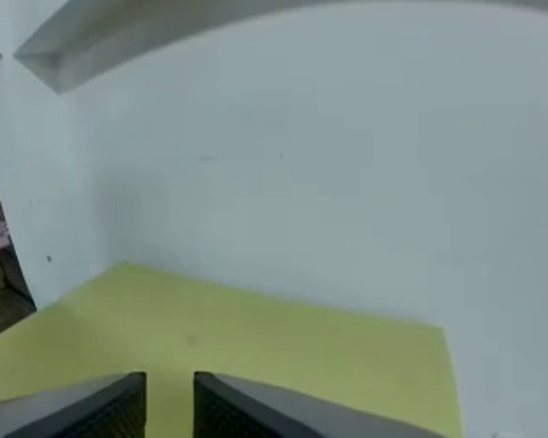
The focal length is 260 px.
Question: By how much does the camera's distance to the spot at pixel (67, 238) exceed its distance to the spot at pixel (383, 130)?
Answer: 26.9 cm

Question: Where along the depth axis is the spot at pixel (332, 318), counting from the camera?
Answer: 50.6 cm

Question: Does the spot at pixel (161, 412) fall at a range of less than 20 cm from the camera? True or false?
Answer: false

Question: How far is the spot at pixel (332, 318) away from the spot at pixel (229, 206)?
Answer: 33.3 cm

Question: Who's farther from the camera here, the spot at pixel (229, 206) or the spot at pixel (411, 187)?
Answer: the spot at pixel (229, 206)

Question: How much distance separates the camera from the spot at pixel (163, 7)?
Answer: 50.9 cm

